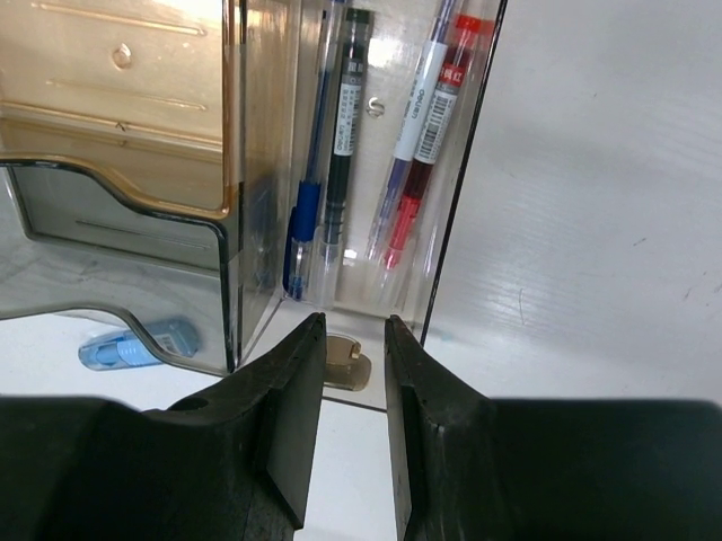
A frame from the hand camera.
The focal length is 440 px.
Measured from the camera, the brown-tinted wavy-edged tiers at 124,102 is 21.0 cm away.
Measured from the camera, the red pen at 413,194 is 20.3 cm away.
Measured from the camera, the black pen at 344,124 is 19.3 cm away.
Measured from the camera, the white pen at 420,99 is 18.5 cm away.
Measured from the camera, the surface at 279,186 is 21.2 cm away.
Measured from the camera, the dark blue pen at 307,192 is 20.9 cm away.
